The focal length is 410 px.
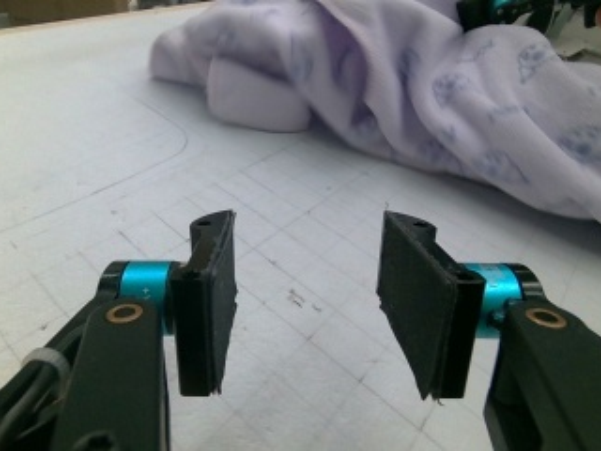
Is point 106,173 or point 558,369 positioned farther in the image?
point 106,173

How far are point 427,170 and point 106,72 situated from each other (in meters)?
0.244

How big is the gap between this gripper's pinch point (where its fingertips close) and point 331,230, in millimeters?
95

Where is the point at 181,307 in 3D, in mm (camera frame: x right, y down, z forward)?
(-21, 15, 71)

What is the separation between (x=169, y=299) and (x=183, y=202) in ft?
0.446

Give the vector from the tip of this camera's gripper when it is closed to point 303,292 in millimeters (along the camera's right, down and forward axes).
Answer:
(0, 21, 61)

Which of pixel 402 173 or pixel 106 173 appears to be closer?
pixel 106 173

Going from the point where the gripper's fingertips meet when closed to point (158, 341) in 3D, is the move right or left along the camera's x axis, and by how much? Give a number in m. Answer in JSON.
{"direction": "left", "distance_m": 0.022}

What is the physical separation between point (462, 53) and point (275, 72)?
115mm

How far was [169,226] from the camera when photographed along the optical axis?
18.9 centimetres

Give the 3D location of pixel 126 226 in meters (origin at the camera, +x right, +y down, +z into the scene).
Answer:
(-0.081, 0.000, 0.184)

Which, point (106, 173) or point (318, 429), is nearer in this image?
point (318, 429)

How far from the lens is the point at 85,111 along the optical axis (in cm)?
25.1

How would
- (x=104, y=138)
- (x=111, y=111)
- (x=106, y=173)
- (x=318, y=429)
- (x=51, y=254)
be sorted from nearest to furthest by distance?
(x=318, y=429) → (x=51, y=254) → (x=106, y=173) → (x=104, y=138) → (x=111, y=111)

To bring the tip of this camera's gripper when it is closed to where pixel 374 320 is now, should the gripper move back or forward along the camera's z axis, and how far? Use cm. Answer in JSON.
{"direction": "forward", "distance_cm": 5.7}

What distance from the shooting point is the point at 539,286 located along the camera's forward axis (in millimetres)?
81

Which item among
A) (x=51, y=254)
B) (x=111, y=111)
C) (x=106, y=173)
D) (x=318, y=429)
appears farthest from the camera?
(x=111, y=111)

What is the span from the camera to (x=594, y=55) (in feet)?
9.573

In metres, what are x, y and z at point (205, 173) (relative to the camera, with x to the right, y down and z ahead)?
(-0.053, -0.029, 0.225)

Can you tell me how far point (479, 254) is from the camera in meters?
0.215

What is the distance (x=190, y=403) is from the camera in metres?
0.131

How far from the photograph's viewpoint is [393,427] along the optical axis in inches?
5.45

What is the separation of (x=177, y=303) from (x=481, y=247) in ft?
0.616

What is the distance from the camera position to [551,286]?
0.676ft

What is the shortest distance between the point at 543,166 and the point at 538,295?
0.176 meters

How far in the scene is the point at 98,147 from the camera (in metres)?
0.225

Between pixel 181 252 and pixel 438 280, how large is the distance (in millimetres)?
128
